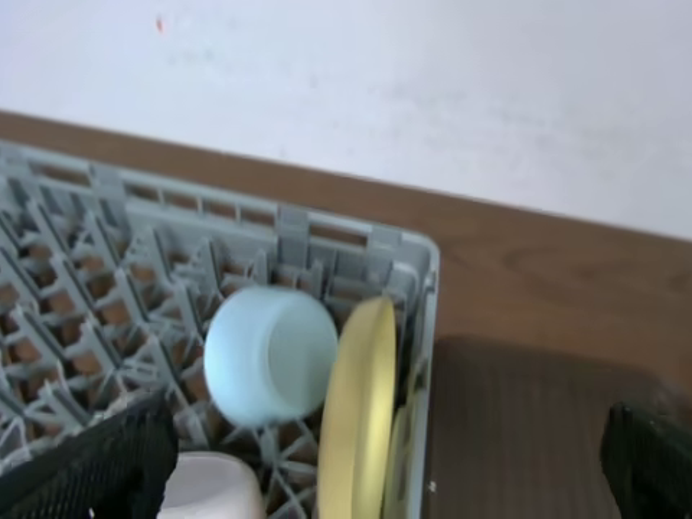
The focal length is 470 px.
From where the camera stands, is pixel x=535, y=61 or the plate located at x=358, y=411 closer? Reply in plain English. Of pixel x=535, y=61 and the plate located at x=358, y=411, the shallower in depth is the plate located at x=358, y=411.
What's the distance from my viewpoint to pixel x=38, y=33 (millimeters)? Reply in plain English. The estimated depth of pixel x=38, y=33 from the camera is 560mm.
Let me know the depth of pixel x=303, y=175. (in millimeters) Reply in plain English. Pixel x=303, y=175 sits 652mm from the camera.
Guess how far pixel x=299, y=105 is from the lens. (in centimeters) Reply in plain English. Measured from the camera, pixel x=299, y=105 is 58.0cm away.
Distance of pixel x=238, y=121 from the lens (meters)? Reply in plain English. Looking through the camera, pixel x=238, y=121 is about 0.611m away.
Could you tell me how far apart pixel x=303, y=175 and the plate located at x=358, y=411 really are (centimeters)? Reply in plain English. Pixel x=303, y=175 and the plate located at x=358, y=411 are 45.3cm apart.
